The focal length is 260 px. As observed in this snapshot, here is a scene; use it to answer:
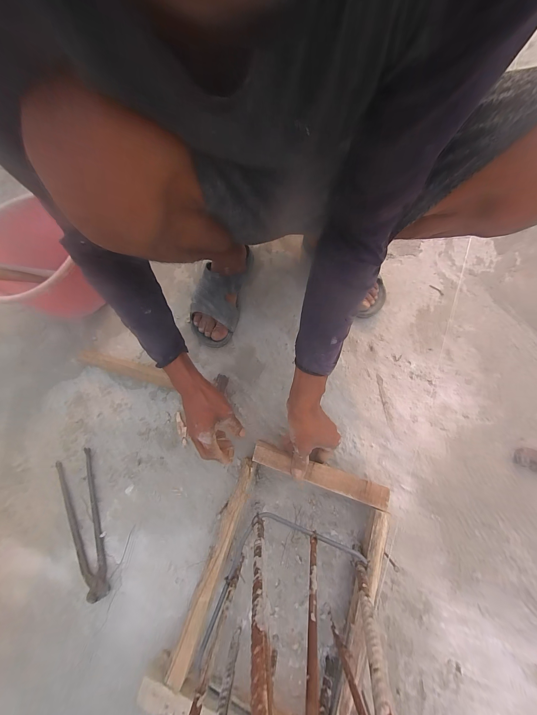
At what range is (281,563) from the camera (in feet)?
1.479

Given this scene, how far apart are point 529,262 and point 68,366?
45.41 inches

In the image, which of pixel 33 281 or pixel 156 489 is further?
pixel 33 281

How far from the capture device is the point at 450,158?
248 millimetres

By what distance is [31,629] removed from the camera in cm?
41.5

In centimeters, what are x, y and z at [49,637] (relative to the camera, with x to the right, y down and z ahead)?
(-34.5, 44.1, 41.0)

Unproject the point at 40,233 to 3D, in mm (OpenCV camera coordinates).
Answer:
(-486, -264, 554)

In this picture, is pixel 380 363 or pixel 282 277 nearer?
pixel 380 363

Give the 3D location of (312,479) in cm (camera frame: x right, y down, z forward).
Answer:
(7.3, 20.3, 43.2)

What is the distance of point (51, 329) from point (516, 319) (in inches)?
42.81

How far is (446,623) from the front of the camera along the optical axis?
416 millimetres

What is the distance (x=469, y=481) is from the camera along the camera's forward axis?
47.3 centimetres

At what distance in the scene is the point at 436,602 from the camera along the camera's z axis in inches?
16.77

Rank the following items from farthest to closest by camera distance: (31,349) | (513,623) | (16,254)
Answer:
(31,349) > (16,254) > (513,623)

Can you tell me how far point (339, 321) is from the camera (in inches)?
13.95

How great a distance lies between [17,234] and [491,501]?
1.050 meters

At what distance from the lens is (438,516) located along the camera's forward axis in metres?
0.461

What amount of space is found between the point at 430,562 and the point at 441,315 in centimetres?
48.3

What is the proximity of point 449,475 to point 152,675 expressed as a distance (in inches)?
22.07

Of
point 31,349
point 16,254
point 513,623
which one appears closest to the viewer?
point 513,623

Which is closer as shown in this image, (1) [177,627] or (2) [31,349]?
(1) [177,627]

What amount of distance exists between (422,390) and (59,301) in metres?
0.871

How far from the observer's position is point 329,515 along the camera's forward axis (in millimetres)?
468
